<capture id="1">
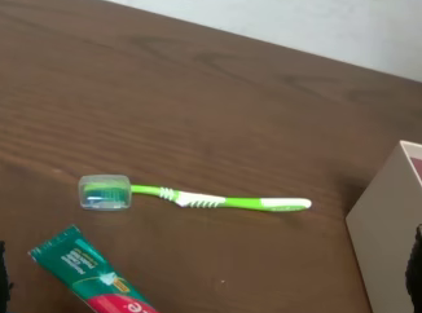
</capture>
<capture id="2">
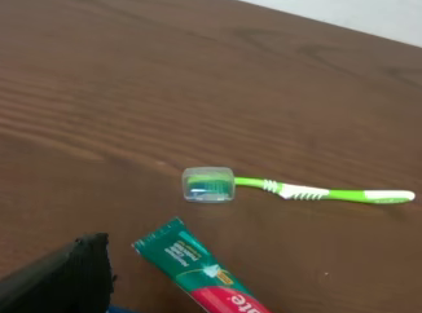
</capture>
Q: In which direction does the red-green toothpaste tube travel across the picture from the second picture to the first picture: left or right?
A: Left
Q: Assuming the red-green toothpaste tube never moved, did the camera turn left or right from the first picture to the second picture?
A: Left
